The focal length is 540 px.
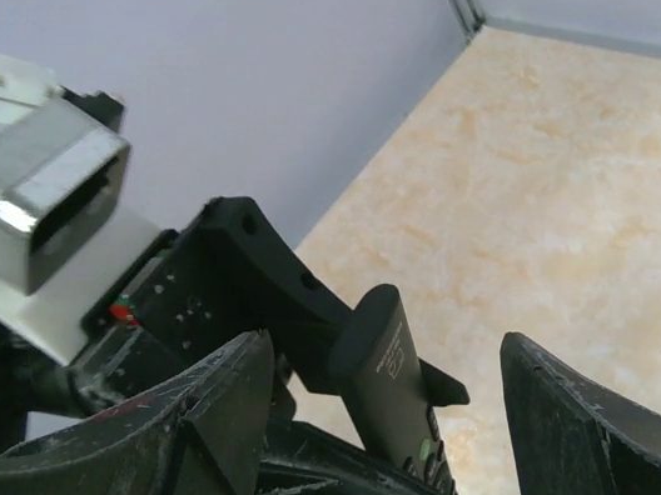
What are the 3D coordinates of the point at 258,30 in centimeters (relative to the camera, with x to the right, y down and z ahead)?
(-8.3, -25.9, 67.1)

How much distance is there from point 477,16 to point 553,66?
0.653ft

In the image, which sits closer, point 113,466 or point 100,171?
point 113,466

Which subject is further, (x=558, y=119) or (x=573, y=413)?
(x=558, y=119)

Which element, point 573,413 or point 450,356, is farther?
point 450,356

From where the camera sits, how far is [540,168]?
1.973 ft

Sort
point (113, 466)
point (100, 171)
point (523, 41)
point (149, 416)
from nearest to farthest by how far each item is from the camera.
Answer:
point (113, 466) → point (149, 416) → point (100, 171) → point (523, 41)

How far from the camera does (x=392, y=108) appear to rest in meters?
0.82

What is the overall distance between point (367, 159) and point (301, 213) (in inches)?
4.88

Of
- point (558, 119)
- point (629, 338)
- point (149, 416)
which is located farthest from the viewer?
point (558, 119)

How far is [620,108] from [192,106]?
19.47 inches

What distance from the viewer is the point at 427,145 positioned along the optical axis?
0.72 meters

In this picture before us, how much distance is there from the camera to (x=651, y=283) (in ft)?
1.53

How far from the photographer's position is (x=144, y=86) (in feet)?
2.05

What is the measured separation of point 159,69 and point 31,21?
0.12m

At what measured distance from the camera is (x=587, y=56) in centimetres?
65.1

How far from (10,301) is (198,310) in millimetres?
56

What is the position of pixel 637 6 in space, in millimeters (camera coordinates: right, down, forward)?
(354, -278, 591)

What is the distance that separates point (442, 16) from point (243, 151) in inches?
14.68

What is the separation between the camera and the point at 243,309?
21.3 cm

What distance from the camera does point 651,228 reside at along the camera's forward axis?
1.615ft

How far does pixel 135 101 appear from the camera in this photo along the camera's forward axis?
2.053 ft

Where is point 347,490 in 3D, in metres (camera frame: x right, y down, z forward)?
(0.006, 0.081, 0.176)
